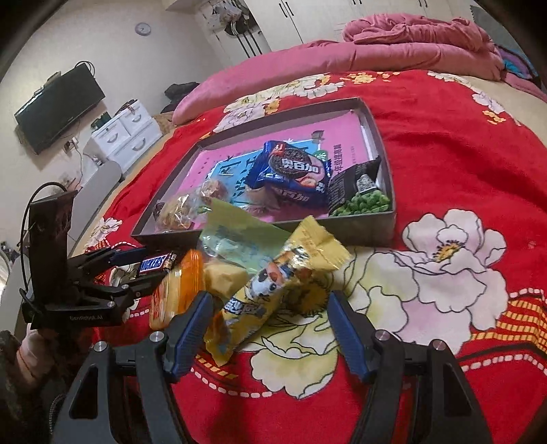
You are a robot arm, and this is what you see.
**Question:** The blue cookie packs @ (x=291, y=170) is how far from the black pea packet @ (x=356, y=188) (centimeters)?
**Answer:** 5.8 cm

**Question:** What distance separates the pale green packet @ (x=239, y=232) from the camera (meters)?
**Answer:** 0.156 m

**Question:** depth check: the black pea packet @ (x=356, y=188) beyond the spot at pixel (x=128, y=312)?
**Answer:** no

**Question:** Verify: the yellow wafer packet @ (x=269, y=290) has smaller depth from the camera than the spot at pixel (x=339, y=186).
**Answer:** yes

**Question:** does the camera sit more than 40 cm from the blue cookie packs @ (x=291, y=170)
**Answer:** no

